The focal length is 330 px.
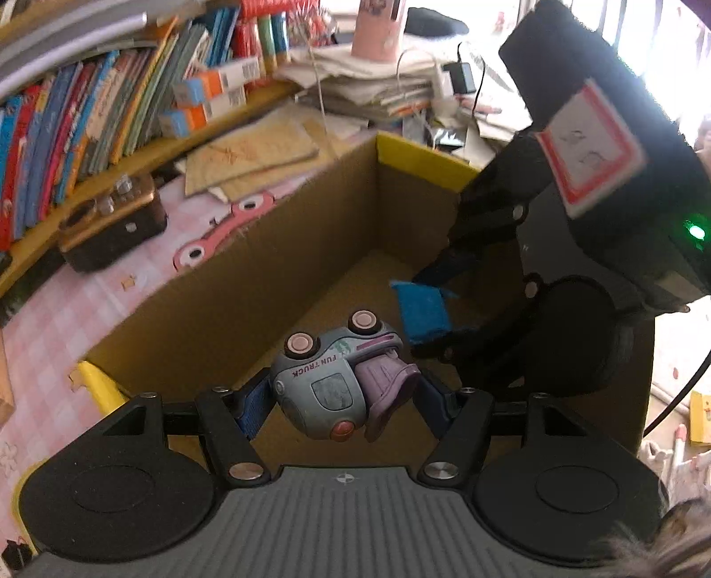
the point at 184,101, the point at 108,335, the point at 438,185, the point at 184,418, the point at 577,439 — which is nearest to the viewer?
the point at 577,439

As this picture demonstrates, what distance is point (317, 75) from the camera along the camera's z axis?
1.433 feet

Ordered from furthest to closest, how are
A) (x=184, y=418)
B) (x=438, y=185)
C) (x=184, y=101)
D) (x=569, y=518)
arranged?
(x=184, y=101) → (x=438, y=185) → (x=184, y=418) → (x=569, y=518)

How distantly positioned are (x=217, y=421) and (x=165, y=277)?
10.67 inches

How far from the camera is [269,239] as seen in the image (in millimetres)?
190

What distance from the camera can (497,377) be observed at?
0.132 meters

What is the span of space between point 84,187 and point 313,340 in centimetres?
47.2

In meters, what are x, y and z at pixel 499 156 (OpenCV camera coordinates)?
(0.086, -0.077, 0.157)

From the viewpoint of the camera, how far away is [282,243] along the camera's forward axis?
201 millimetres

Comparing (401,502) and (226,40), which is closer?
(401,502)

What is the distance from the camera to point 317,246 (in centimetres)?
23.3

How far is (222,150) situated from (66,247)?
0.266 metres

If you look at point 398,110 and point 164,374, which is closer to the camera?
point 164,374

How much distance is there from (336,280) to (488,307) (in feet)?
0.422

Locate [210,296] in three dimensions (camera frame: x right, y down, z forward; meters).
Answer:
(-0.072, 0.000, 0.171)

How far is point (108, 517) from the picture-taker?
0.038 metres

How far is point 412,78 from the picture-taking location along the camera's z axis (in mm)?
460

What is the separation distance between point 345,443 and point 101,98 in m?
0.528

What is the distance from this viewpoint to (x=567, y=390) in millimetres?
96

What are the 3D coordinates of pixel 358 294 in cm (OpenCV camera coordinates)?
(1.2, -0.1, 27.7)

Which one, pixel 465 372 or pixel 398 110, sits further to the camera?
pixel 398 110

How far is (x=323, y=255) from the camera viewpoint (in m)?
0.244

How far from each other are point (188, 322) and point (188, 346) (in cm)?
1.6
